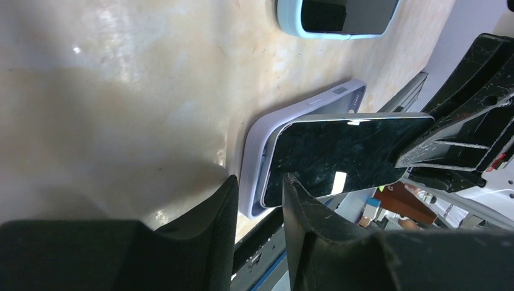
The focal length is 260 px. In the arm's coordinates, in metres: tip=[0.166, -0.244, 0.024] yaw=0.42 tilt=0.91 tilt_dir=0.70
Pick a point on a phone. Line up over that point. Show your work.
Phone: pixel (337, 150)
Spot straight below the gripper: (254, 175)
Offset right in the image: about 0.062 m
Offset up in the image: about -0.007 m, ignoring height (the point only appears above the landing spot because of the viewpoint)
Image right, in the arm's axes = (cos(yaw), sin(yaw)) = (cos(0.42), sin(0.42)) = (0.913, 0.408)
Image up, in the arm's axes = (-sin(yaw), cos(yaw)) = (-0.408, 0.913)
Move = offset right * image right + offset up * image up = 0.062 * (0.913, 0.408) + (-0.007) * (-0.408, 0.913) = (0.059, 0.019) m
Target = tip + move = (0.166, -0.244) + (0.059, 0.019) = (0.225, -0.225) m
Distance to move = sqrt(0.059^2 + 0.019^2) = 0.062 m
Lined up to begin with (within 0.02 m)? 0.062 >= 0.02, so no
